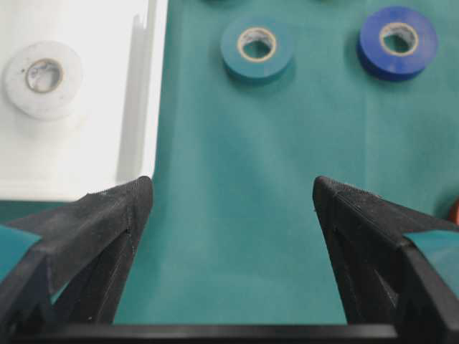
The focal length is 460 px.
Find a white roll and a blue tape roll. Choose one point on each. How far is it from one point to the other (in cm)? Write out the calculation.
White roll: pixel (44, 77), depth ≈ 45.0 cm
Blue tape roll: pixel (388, 64), depth ≈ 44.1 cm
Offset in the image plane ≈ 33.7 cm
Depth offset = 45.0 − 44.1 = 0.9 cm
Distance = √(offset in the image plane² + depth offset²) = √(33.7² + 0.9²) = 33.7 cm
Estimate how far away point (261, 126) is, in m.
0.444
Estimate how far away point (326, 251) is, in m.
0.410
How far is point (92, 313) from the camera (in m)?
0.125
